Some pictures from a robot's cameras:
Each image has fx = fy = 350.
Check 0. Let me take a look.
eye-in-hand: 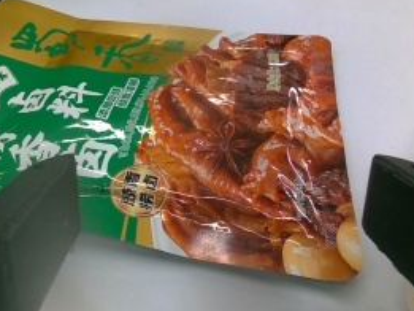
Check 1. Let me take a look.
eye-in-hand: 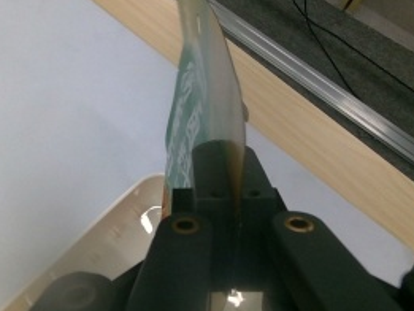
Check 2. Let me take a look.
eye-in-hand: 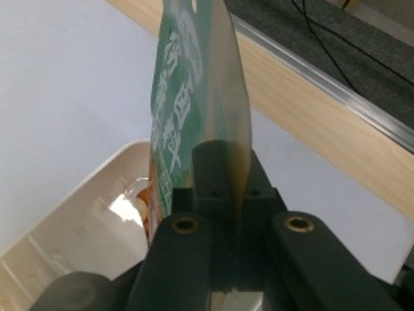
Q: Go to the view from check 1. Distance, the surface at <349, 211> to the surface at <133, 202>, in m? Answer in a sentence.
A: The segment joining the surface at <349, 211> and the surface at <133, 202> has a length of 0.22 m.
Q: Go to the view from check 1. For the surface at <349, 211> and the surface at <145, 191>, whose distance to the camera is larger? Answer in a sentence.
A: Ranking the surface at <349, 211> and the surface at <145, 191> by depth, the farther comes out as the surface at <349, 211>.
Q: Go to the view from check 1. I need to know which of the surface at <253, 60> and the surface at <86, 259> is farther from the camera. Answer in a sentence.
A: In terms of distance to the camera, between the surface at <253, 60> and the surface at <86, 259> the larger belongs to the surface at <253, 60>.
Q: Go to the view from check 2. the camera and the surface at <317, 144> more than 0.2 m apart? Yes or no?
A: Yes
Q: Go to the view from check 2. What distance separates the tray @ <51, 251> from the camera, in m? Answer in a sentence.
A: The distance between the lens and the tray @ <51, 251> is 0.26 m.
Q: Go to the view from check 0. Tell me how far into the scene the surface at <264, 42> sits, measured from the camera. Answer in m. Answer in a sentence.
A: The surface at <264, 42> lies at roughly 0.23 m from the camera.
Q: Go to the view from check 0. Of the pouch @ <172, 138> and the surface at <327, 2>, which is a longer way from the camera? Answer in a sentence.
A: Looking at the pouch @ <172, 138> and the surface at <327, 2>, the one further back is the surface at <327, 2>.
